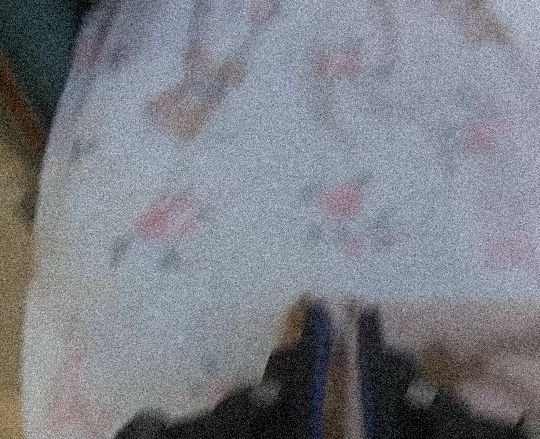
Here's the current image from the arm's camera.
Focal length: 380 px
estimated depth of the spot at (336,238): 18.3 cm
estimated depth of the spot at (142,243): 18.1 cm
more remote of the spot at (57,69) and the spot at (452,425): the spot at (57,69)
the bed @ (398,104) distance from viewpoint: 21.4 cm
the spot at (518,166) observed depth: 19.6 cm
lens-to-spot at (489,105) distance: 21.4 cm
